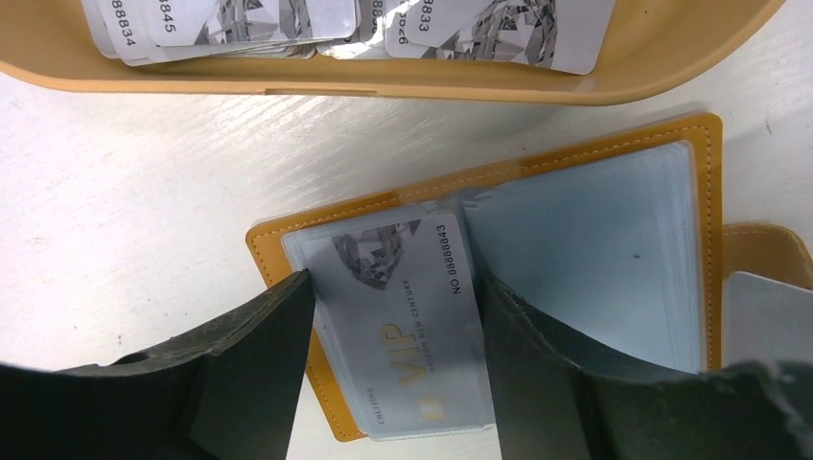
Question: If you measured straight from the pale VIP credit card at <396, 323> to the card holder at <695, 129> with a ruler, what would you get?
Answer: Approx. 0.115 metres.

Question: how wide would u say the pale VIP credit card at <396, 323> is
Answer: Approx. 0.058 metres.

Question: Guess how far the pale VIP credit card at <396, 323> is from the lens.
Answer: Approx. 0.147 metres.

